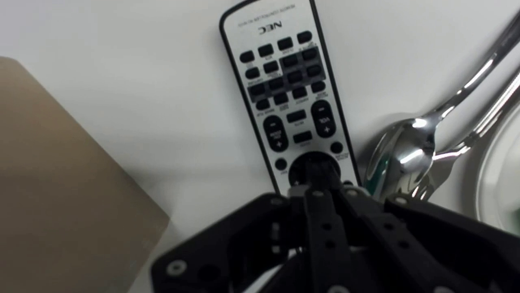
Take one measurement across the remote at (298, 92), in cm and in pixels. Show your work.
Real span ≈ 5.1 cm
Edge pixels: (246, 107), (335, 83)
Span in the image = √((335 - 246)² + (107 - 83)²) = 92 px
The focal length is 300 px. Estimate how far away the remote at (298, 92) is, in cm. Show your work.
Depth = focal length × real span / span in the image = 300 × 5.1 / 92 = 16.6 cm
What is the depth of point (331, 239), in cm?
9.1
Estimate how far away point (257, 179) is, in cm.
19.9
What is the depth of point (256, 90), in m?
0.164
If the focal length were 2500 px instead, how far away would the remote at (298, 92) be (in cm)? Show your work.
Depth = focal length × real span / span in the image = 2500 × 5.1 / 92 = 138.6 cm
